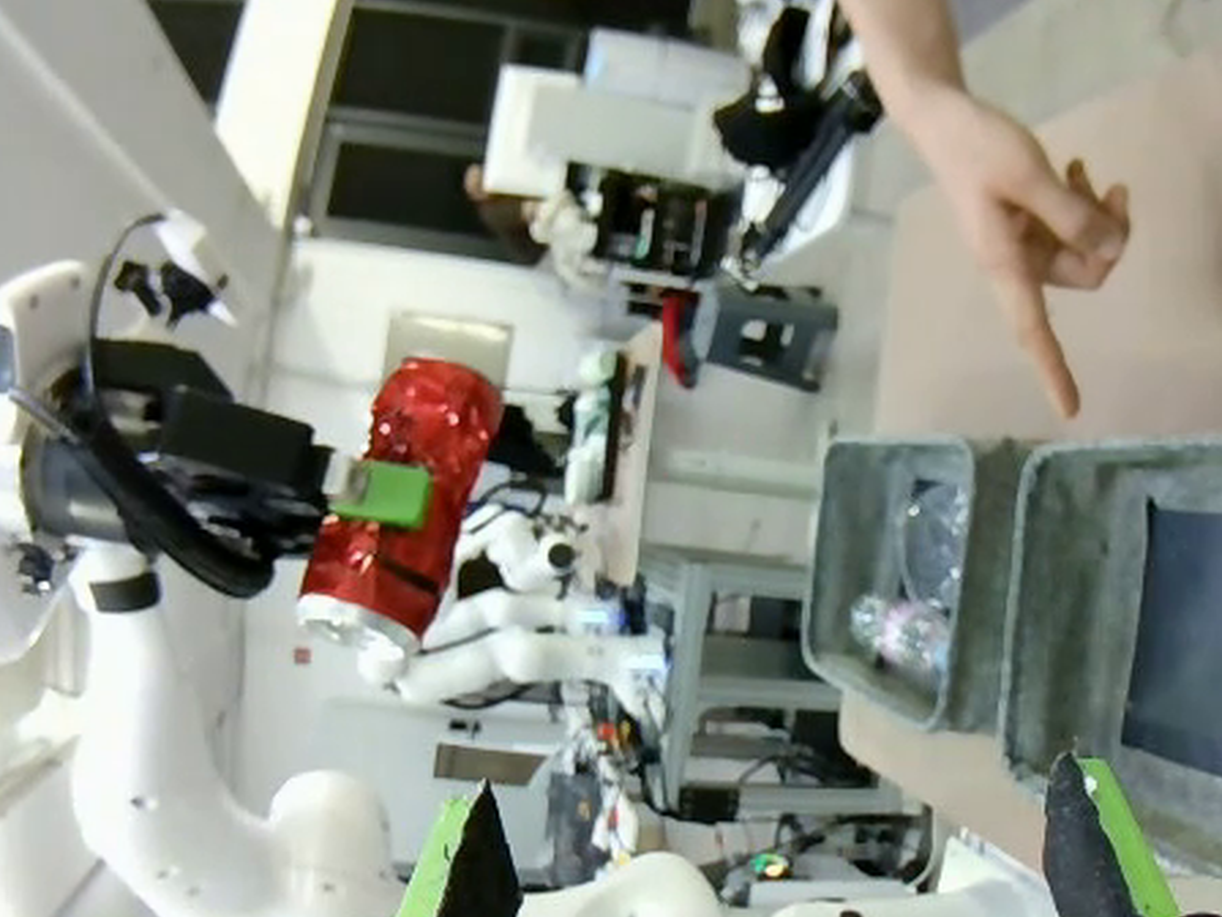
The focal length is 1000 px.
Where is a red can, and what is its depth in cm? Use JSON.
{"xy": [377, 577], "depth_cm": 37.6}
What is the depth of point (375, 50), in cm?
518.1
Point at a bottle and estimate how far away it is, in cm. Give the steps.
Position in the image: (898, 631)
Edge pixels: (892, 665), (908, 601)
Span in the image = √((908 − 892)² + (665 − 601)²) = 66 px
True span ≈ 5.7 cm
Distance from the camera = focal length × true span ÷ span in the image = 1000 × 5.7 ÷ 66 = 86.4 cm
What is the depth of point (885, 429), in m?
1.037
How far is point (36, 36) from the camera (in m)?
2.021
